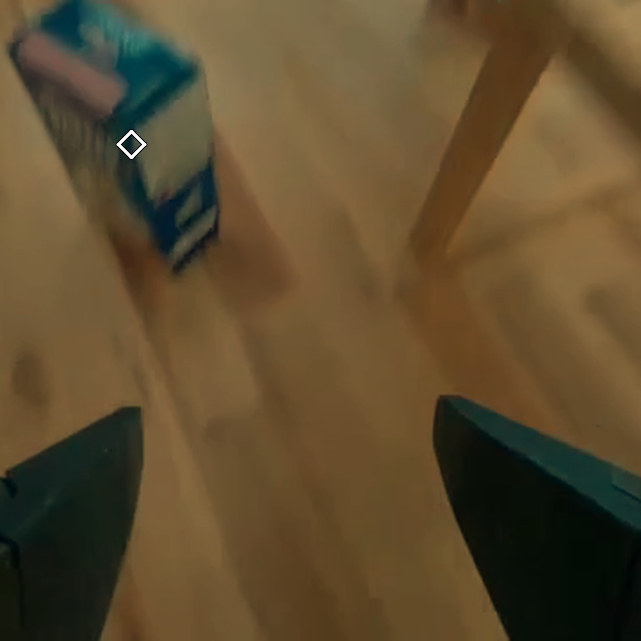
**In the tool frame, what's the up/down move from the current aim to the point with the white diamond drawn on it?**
The point with the white diamond drawn on it is 1.6 in up.

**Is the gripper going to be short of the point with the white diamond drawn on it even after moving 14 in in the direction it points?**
no

